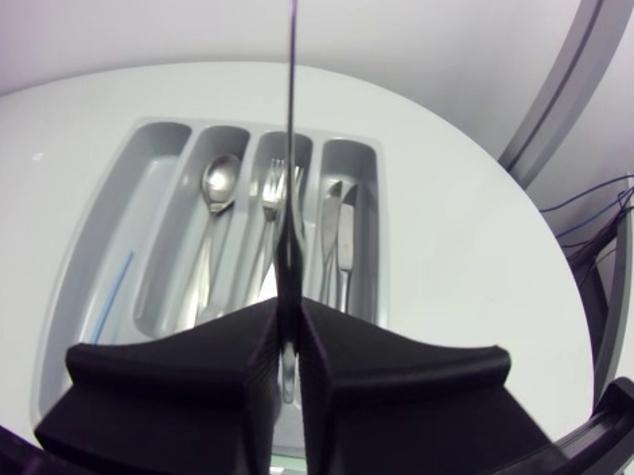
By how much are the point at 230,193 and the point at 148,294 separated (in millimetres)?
137

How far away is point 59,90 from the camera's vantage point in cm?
42.5

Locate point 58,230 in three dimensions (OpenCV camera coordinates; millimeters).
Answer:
(-312, -4, 274)

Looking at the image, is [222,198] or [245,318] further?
[222,198]

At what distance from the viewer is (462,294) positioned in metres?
0.30

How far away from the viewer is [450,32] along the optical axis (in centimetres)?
43.2

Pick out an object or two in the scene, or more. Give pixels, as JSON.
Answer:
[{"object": "knife", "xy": [291, 131]}]

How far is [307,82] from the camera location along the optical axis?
460 millimetres

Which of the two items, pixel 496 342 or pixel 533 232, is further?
pixel 533 232

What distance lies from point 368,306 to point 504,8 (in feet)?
1.87

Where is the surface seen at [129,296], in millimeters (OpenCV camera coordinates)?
(-147, 49, 207)

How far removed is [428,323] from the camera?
0.28m

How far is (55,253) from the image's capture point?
25.9 cm

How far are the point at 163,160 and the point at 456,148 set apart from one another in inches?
16.29

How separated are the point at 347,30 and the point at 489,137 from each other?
434 mm

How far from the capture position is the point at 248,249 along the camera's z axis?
11.28 inches

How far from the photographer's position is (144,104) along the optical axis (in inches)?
15.86

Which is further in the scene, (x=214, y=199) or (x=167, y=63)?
(x=167, y=63)
